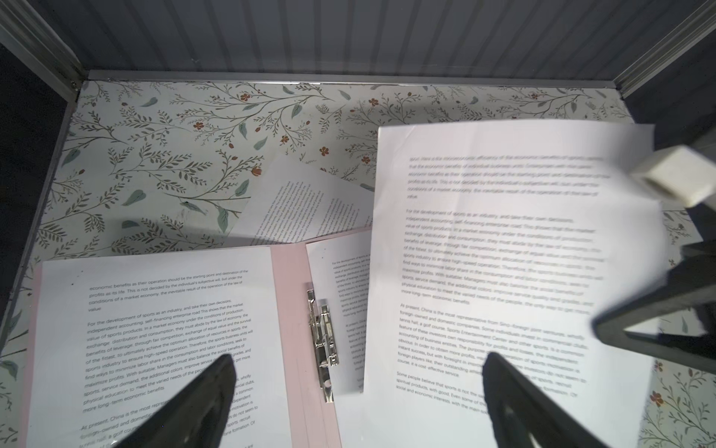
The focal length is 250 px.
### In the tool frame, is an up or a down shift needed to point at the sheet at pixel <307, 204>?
Down.

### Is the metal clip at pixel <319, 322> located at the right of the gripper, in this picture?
No.

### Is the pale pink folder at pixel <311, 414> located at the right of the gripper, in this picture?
No.

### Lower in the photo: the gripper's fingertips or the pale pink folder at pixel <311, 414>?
The pale pink folder at pixel <311, 414>.

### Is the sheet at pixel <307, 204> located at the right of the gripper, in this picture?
No.

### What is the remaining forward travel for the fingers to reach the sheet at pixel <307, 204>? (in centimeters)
31.3cm.

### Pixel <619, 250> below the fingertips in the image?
No.

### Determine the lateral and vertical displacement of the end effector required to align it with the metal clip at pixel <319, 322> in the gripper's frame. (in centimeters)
5.0cm to the left and 18.0cm down.

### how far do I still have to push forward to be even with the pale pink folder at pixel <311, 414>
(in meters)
0.118m.

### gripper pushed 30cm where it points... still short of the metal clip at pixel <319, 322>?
No.

